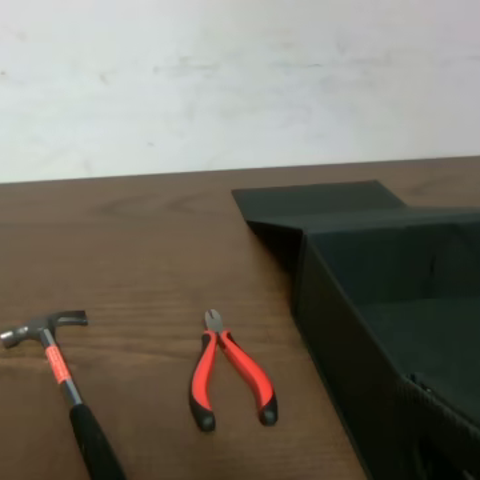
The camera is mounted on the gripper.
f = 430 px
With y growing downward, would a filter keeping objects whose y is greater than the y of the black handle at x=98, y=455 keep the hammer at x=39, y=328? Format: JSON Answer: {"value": "no"}
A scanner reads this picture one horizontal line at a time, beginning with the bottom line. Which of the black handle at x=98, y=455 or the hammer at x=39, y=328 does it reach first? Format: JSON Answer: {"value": "the black handle"}
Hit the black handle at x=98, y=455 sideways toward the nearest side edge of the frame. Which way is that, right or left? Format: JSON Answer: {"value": "left"}
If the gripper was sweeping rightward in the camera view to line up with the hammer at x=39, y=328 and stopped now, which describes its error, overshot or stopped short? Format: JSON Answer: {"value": "overshot"}
